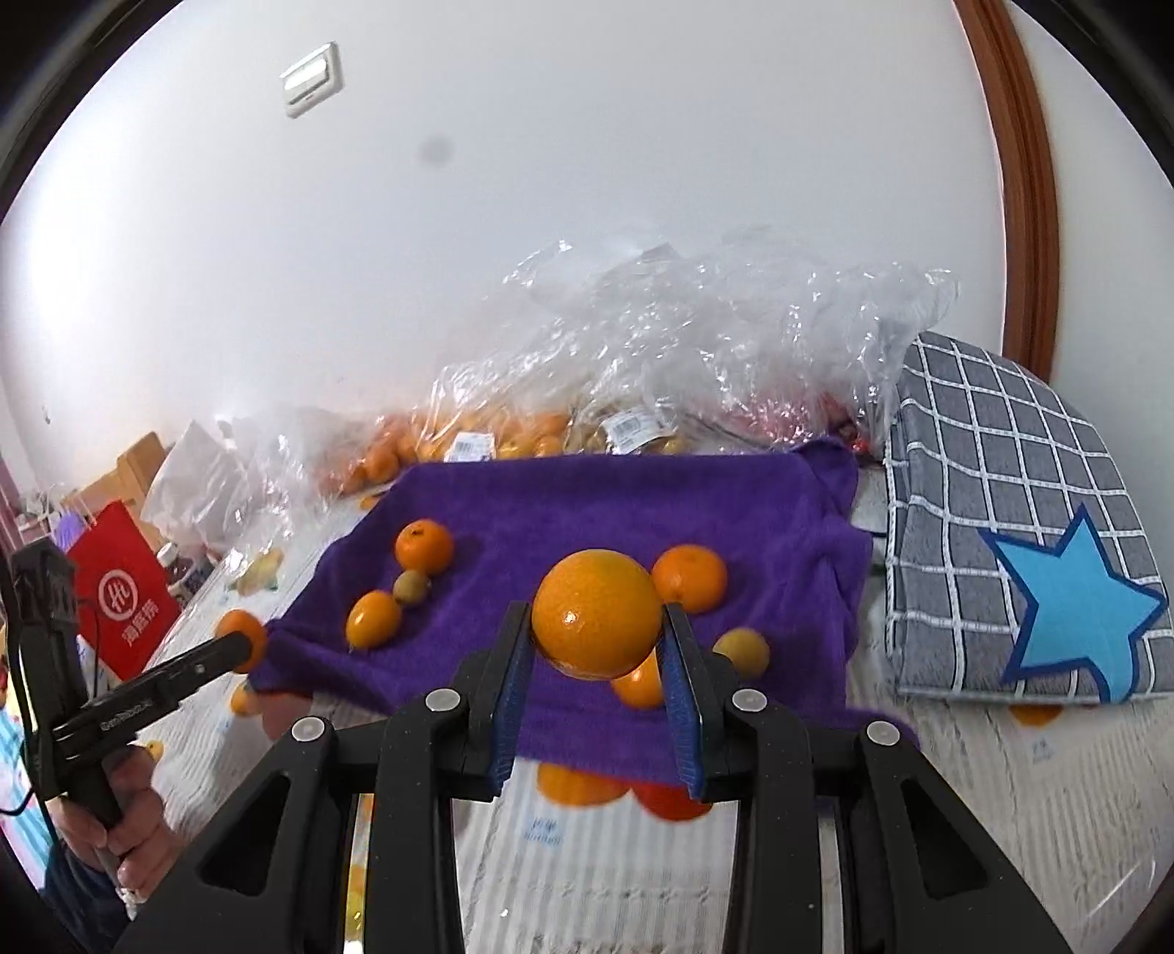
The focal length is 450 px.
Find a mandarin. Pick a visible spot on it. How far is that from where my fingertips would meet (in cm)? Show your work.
Where the fingertips would meet: at (599, 623), depth ≈ 12.9 cm
Mandarin: at (690, 578), depth ≈ 23.2 cm
Forward = object depth - fingertip depth = 23.2 - 12.9 = 10.3 cm
Right of the fingertips ≈ 4.9 cm
Down from the fingertips ≈ 0.6 cm
Total distance = sqrt(forward^2 + right^2 + down^2) = sqrt(10.3^2 + 4.9^2 + 0.6^2) = 11.4 cm
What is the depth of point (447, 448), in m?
0.44
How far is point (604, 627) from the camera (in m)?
0.10
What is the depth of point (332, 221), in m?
0.41
